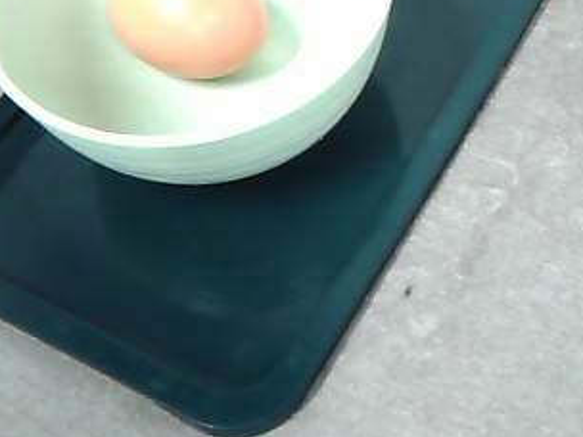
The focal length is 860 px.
**Find out if the egg is farther than 56 centimetres from the camera
True or false?**
false

